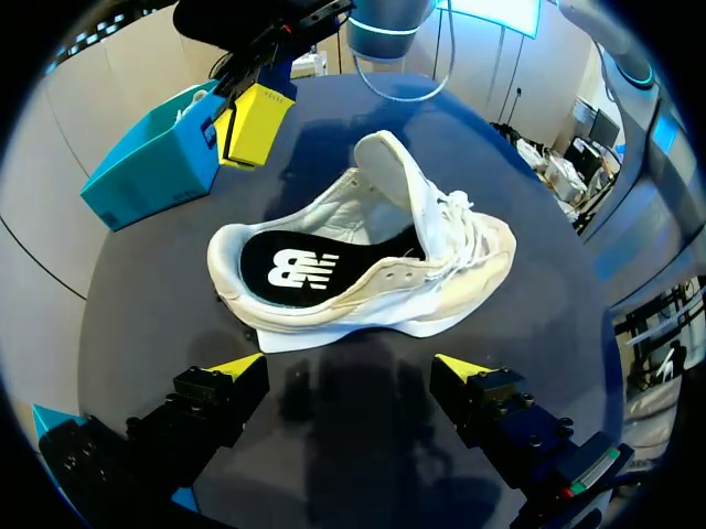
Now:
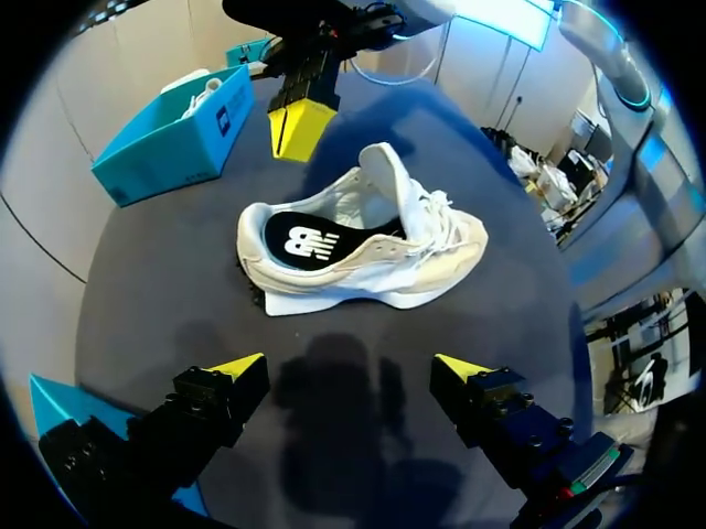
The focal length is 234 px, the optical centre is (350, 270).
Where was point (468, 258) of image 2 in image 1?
[497, 271]
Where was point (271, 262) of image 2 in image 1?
[252, 300]
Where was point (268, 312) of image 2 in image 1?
[263, 349]
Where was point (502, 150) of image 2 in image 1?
[510, 144]
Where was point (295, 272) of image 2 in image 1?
[283, 311]
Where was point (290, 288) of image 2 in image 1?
[282, 327]
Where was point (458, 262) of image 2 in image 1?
[487, 278]
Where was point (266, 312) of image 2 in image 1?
[260, 349]
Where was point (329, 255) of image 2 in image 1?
[327, 282]
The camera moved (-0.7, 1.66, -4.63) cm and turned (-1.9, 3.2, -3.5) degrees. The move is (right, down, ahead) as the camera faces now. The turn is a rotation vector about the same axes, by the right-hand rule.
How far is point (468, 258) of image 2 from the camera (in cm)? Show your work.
In image 1: (497, 271)
Lens distortion: too large to triangulate
Depth ≈ 23.7 cm
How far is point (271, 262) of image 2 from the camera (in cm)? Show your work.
In image 1: (252, 300)
Lens distortion: too large to triangulate
Depth ≈ 18.3 cm
